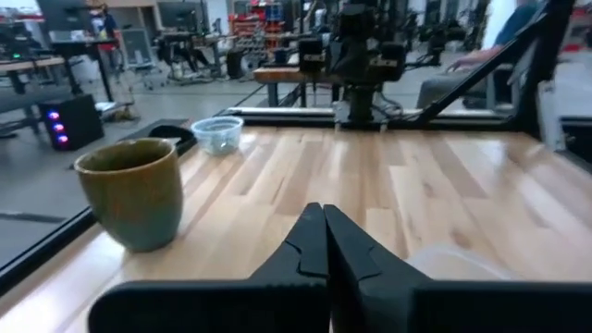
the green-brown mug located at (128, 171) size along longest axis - 0.134 meters
